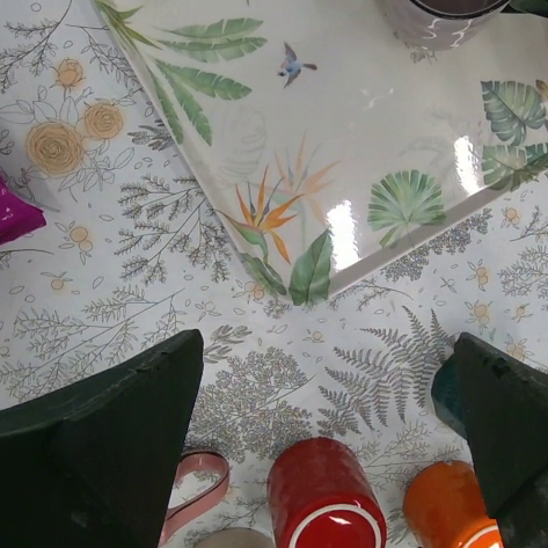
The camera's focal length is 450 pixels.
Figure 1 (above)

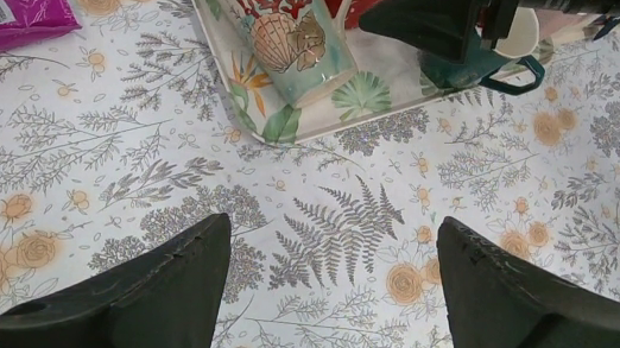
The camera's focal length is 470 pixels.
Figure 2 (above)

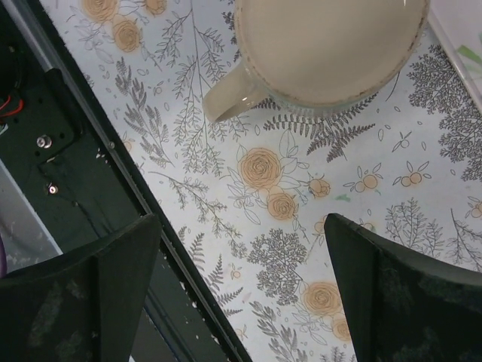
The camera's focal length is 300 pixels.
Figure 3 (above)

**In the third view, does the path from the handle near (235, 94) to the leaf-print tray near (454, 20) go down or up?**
up

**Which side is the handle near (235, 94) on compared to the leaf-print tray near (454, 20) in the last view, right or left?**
left

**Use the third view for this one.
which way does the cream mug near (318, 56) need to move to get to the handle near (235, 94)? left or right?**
left

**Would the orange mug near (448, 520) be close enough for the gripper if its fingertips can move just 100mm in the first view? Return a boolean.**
false

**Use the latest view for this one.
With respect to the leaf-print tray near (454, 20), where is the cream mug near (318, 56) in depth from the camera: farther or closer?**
closer

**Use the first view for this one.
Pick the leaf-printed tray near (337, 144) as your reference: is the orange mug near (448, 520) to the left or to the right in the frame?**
right

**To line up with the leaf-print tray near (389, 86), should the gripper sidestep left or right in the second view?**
right

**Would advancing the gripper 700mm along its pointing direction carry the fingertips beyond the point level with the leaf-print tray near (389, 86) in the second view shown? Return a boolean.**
true

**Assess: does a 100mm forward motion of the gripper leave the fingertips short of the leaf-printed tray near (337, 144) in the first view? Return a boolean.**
true

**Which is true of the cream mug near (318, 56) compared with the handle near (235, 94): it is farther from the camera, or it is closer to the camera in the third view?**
closer

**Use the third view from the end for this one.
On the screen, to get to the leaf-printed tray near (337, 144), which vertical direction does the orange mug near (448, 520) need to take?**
up

